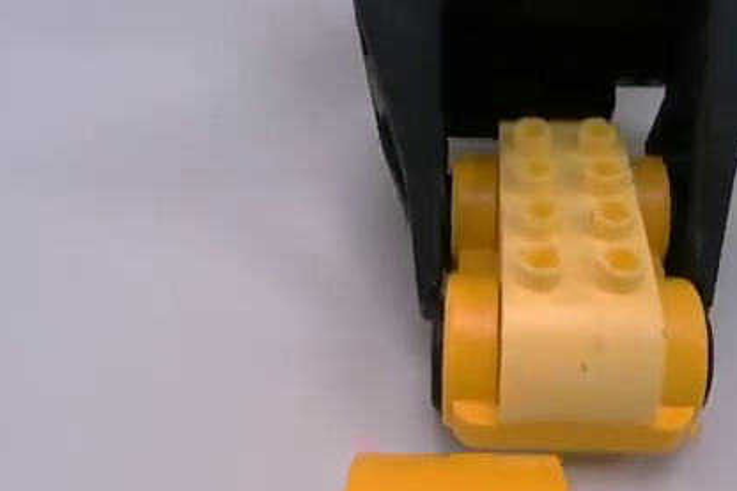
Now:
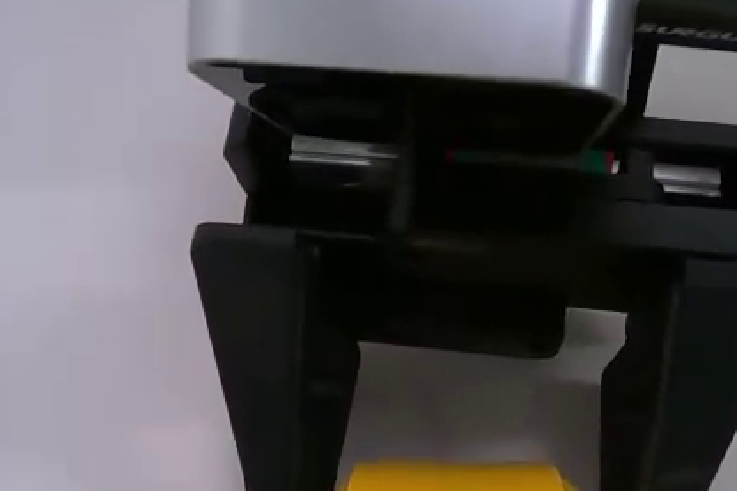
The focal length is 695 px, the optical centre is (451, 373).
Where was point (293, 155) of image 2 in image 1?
out of view
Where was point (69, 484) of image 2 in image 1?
[247, 201]
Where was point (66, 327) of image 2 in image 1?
[235, 119]
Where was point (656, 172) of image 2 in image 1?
out of view
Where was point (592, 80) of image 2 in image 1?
out of view
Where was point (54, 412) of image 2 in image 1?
[231, 164]
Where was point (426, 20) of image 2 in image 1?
out of view
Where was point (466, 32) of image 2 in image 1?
out of view
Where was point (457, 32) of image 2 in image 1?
out of view
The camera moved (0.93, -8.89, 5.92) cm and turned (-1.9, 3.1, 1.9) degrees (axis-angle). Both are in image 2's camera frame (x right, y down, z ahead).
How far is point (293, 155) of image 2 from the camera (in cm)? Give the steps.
Match in image 1: out of view, so can't triangulate
Estimated depth: about 11.7 cm
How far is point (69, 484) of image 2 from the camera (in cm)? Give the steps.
Match in image 1: (247, 201)
Lens distortion: small
Corrected for the turn = (247, 201) rotated by (1.9, -3.1, -1.9) degrees = (197, 181)
Disparity in y = 181 - 484 = -303 px
Pixels from centre = 181 - 373 = -192 px
Depth = (focal length * move down - pixels from centre * move ahead) / disparity = (695 * (-8.89) - (-192) * 5.92) / (-303) = (-6178.55 - (-1136.64)) / (-303) = -5041.91 / (-303) = 16.6 cm
